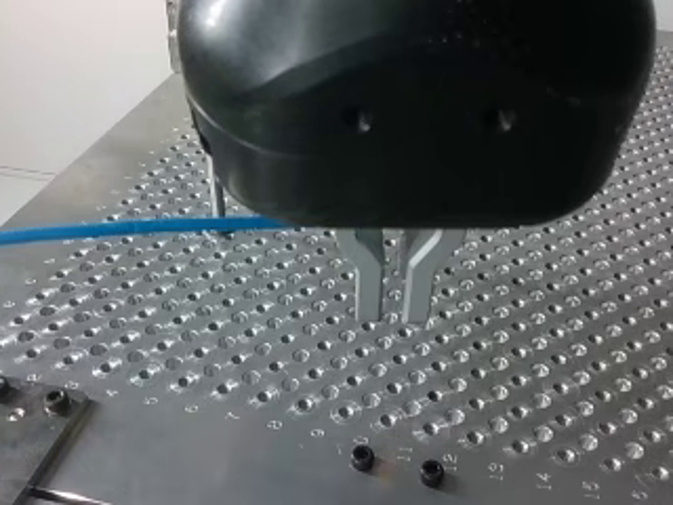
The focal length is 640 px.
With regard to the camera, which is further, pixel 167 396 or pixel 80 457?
pixel 167 396

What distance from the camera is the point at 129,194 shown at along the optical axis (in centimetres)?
44.1

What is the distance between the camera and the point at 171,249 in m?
0.393

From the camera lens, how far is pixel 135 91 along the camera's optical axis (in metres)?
1.526

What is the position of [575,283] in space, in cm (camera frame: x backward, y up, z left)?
(-37.8, -1.8, -14.2)

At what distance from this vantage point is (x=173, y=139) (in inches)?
19.90

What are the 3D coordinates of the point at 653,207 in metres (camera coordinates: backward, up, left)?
(-0.449, 0.032, -0.222)

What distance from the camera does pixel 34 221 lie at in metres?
0.410

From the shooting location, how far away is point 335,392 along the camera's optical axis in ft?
1.012

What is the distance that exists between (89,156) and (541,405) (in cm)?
36.2

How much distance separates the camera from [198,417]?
293 mm

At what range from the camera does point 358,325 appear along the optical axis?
34.4cm

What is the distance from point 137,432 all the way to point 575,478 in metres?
0.193

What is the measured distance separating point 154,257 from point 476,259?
19.6cm

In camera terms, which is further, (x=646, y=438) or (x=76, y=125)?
(x=76, y=125)

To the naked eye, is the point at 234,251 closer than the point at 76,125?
Yes

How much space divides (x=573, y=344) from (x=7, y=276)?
316mm

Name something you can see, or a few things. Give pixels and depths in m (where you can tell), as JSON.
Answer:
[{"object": "perforated table", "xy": [573, 379], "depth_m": 0.319}, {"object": "blue cable", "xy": [104, 230]}]
